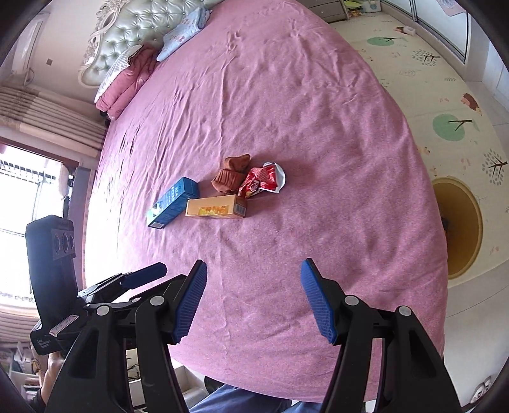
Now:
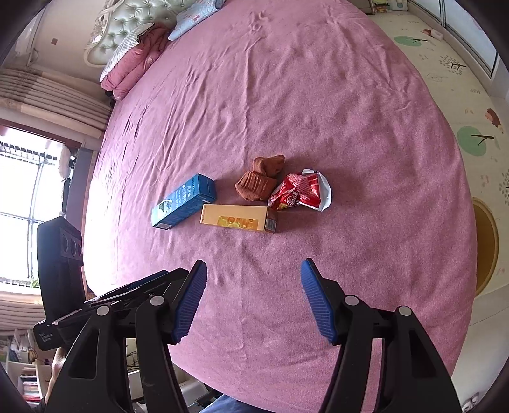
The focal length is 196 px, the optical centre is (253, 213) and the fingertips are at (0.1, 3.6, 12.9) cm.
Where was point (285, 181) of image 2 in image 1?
[249, 174]
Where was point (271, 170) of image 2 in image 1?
[238, 166]
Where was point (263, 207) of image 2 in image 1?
[232, 195]
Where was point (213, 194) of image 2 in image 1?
[196, 193]
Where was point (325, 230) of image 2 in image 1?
[284, 209]
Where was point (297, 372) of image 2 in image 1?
[275, 345]
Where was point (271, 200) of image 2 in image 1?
[239, 190]
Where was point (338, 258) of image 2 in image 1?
[296, 231]
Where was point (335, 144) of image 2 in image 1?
[290, 139]
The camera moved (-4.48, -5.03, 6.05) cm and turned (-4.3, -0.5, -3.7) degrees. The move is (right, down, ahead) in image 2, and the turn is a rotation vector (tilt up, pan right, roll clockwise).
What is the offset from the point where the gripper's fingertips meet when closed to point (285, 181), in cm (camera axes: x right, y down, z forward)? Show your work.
Same point in image 1: (249, 174)
Lens distortion: small
With the camera's turn undone = (249, 174) rotated by (4.3, 0.5, 3.7) degrees = (254, 158)
Disparity in x = 254 − 285 = -31 px
Pixels from centre = 254 − 253 = 1 px
Depth = (focal length × move right − pixels from centre × move ahead) ÷ disparity = (196 × (-4.48) − 1 × 6.05) ÷ (-31) = (-878.08 − 6.05) ÷ (-31) = -884.13 ÷ (-31) = 28.5 cm
Right of the camera = (x − centre x) × depth ÷ focal length = (285 − 253) × 28.5 ÷ 196 = 4.7 cm
Down from the camera = (y − centre y) × depth ÷ focal length = (181 − 213) × 28.5 ÷ 196 = -4.7 cm
Offset = (right, down, depth) − fingertips = (4.7, -4.7, 28.5) − (0.1, 3.6, 12.9) = (4.6, -8.3, 15.6) cm
Between the fingers? no
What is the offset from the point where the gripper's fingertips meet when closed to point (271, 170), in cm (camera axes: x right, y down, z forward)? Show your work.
Same point in image 1: (238, 166)
Lens distortion: small
With the camera's turn undone = (238, 166) rotated by (4.3, 0.5, 3.7) degrees = (243, 149)
Disparity in x = 243 − 271 = -28 px
Pixels from centre = 243 − 253 = -10 px
Depth = (focal length × move right − pixels from centre × move ahead) ÷ disparity = (196 × (-4.48) − (-10) × 6.05) ÷ (-28) = (-878.08 − (-60.5)) ÷ (-28) = -817.58 ÷ (-28) = 29.2 cm
Right of the camera ≈ 2.8 cm
Down from the camera ≈ -6.5 cm
Offset = (right, down, depth) − fingertips = (2.8, -6.5, 29.2) − (0.1, 3.6, 12.9) = (2.7, -10.1, 16.3) cm
Between the fingers? no
